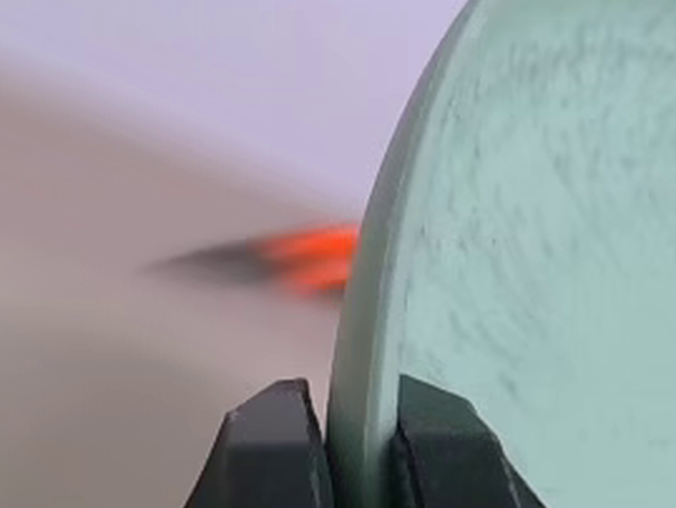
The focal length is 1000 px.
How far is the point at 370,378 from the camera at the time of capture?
0.083 meters

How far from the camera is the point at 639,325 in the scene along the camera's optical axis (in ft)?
0.510

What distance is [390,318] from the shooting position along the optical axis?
8.6cm

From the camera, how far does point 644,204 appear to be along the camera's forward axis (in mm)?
163

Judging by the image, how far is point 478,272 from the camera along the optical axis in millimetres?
134

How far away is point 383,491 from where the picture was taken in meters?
0.080

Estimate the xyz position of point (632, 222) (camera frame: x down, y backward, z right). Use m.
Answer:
(-0.005, -0.160, 0.045)

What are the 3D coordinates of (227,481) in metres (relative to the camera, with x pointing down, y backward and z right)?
(0.017, -0.073, -0.008)

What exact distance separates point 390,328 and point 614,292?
3.04 inches

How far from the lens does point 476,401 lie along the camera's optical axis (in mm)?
127

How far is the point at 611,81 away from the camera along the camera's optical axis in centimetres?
16.0

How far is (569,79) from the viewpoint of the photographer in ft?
0.501

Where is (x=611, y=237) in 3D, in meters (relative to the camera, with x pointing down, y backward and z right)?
(-0.002, -0.156, 0.041)
